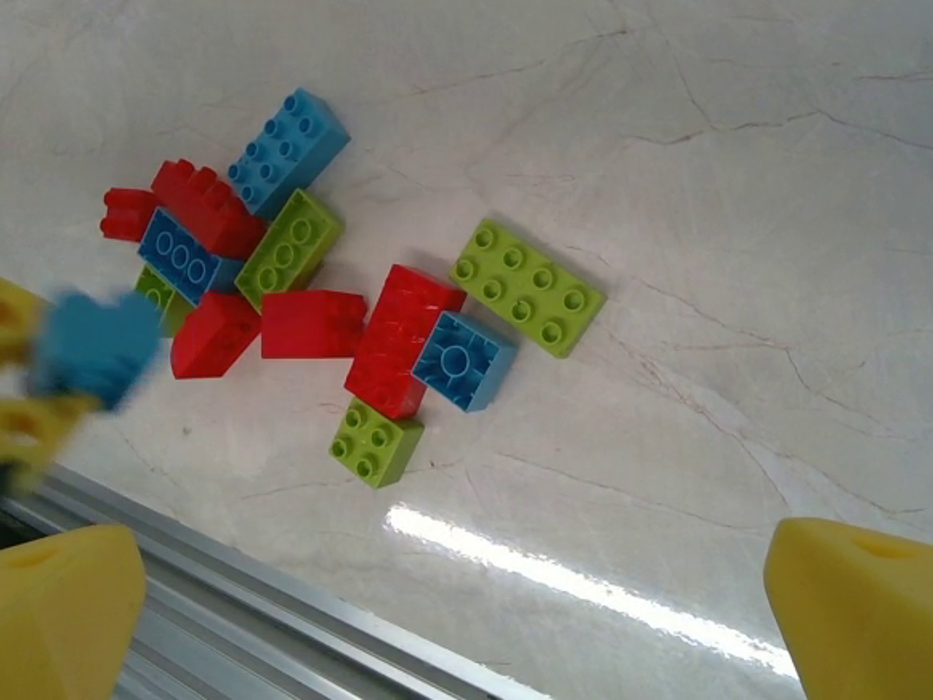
Query: From the gripper's fingertips, is the lime green lego @ (500, 268) farther than 4 in away in a straight line? Format: JSON
Result: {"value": true}
Query: gripper goes 3 in forward, fingertips short of the lime brick @ (375, 444)? Format: JSON
Result: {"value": true}
Query: As seen in the frame, should the lime green lego @ (500, 268) be carried up or down to reach the lime brick @ (375, 444)? Format: JSON
Result: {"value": "down"}
Query: As seen from the wrist camera, should the lime brick @ (375, 444) be pushed left or right so that it lines up with the gripper? Format: JSON
Result: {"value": "right"}
